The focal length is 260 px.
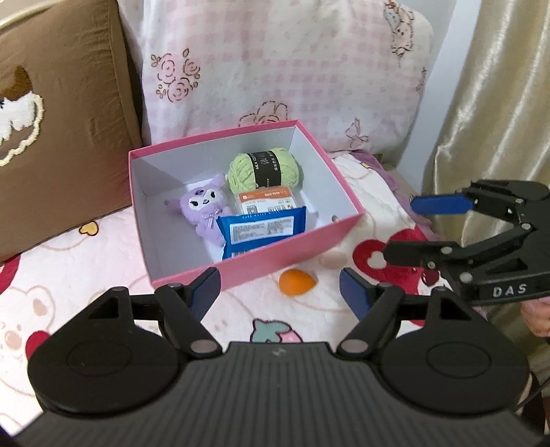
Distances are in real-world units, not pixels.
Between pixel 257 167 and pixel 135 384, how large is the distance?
1.202ft

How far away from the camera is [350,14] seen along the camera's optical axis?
0.320m

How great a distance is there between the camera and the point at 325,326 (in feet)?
1.123

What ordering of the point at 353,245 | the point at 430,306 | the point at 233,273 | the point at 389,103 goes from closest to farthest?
the point at 430,306, the point at 233,273, the point at 353,245, the point at 389,103

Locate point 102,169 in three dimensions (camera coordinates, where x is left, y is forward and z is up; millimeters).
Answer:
(254, 306, 62)

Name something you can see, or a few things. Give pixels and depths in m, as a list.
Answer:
- pink box (285,246): 0.304 m
- orange-topped pack (266,203): 0.382 m
- blue packet (262,231): 0.351 m
- purple plush toy (204,210): 0.374 m
- patterned blanket (86,275): 0.307 m

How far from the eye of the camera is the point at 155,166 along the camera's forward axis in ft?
1.201

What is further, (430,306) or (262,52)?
(262,52)

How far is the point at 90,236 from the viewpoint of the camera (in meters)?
0.341

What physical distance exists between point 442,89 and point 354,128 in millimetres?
533

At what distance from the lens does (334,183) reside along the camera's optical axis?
384 millimetres

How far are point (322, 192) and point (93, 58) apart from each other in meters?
0.405

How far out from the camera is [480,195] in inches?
6.50

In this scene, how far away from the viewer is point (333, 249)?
42.1 cm

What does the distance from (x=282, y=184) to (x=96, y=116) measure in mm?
303

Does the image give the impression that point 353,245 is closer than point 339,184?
No

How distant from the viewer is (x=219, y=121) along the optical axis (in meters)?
0.379

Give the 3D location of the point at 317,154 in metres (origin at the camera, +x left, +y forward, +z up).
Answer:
(-0.064, 0.405, 0.093)
